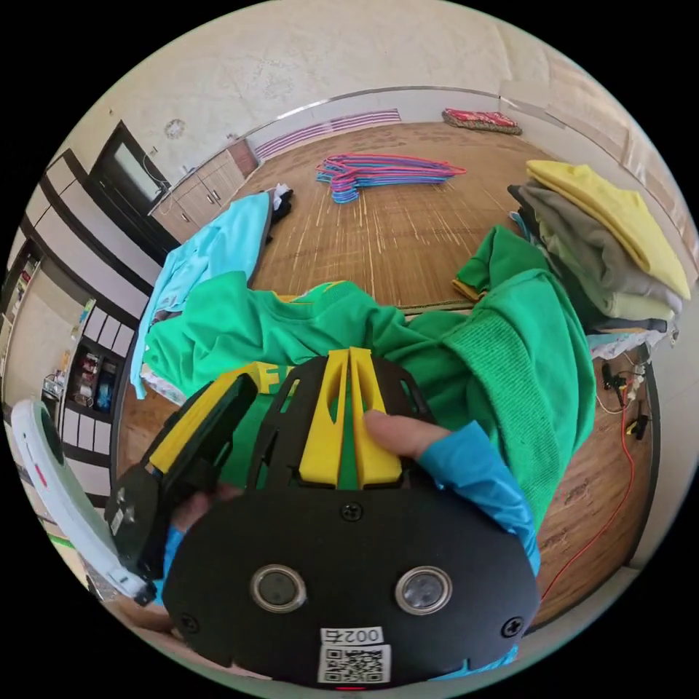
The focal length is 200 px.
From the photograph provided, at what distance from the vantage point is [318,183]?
711 millimetres

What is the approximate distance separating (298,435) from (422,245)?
1.479 ft

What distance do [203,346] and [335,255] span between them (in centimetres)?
33.7

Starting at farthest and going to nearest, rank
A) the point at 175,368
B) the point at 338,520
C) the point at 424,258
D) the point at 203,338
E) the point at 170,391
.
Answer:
the point at 170,391
the point at 175,368
the point at 424,258
the point at 203,338
the point at 338,520

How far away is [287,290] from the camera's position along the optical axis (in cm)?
42.9

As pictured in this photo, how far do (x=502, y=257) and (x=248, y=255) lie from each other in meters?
0.605

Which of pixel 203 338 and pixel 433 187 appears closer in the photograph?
pixel 203 338

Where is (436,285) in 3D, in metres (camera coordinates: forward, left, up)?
(0.340, -0.153, 0.124)

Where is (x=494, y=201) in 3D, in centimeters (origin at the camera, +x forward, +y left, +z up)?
(42.8, -43.5, 46.5)

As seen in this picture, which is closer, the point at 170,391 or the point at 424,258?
the point at 424,258

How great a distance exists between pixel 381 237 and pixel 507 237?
27.6 cm

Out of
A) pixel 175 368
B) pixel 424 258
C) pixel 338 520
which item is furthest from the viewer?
pixel 175 368

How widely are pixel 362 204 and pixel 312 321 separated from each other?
1.535ft

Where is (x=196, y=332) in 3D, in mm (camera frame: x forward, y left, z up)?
(292, 271, 37)

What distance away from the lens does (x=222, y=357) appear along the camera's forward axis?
298 millimetres

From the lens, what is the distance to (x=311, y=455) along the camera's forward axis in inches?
2.52

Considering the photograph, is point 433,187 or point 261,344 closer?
point 261,344

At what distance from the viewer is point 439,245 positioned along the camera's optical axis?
385 millimetres

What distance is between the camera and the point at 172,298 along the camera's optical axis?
0.529 m

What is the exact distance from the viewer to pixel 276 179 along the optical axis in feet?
3.221

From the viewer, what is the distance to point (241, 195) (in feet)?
3.530

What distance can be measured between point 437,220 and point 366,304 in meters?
0.355

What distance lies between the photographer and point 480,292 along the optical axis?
0.948ft
